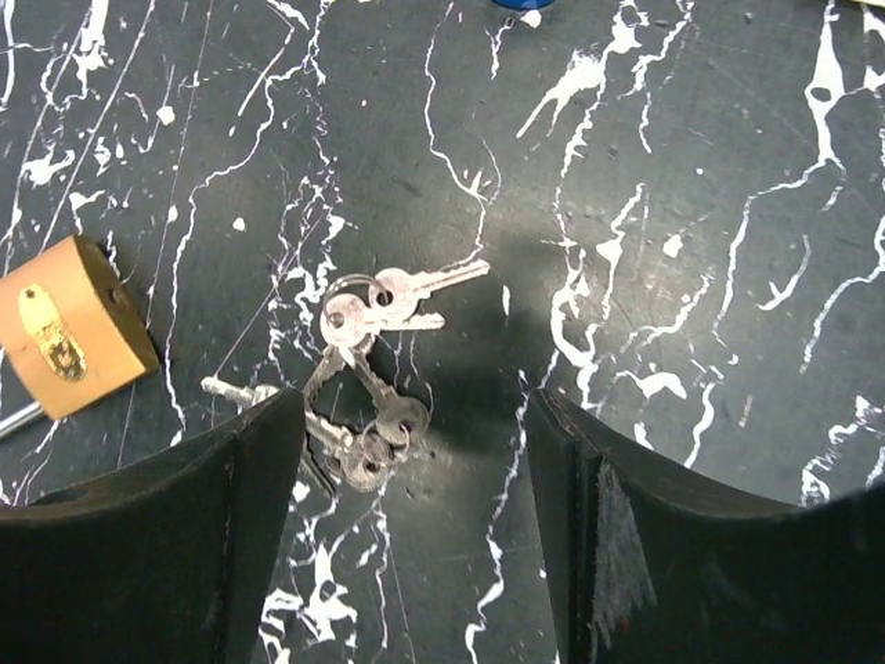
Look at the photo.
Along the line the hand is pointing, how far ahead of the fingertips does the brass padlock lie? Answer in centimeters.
4.4
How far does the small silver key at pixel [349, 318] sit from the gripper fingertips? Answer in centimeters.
5.7
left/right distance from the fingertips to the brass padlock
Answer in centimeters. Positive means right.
-12.5
